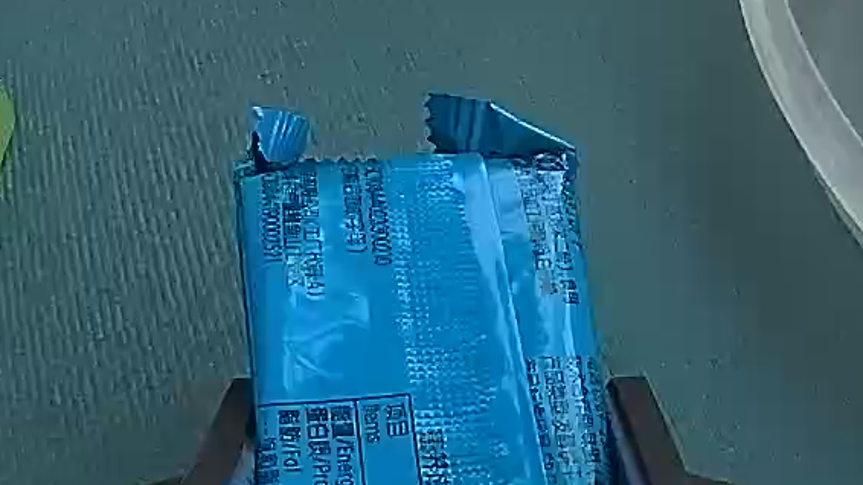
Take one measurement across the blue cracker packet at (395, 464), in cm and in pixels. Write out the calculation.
Actual span ≈ 4.0 cm
Opposite edges: (256, 476), (607, 448)
Span in the image = √((607 − 256)² + (476 − 448)²) = 352 px
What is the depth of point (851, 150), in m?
0.17
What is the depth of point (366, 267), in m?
0.11
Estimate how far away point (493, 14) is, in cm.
23.9
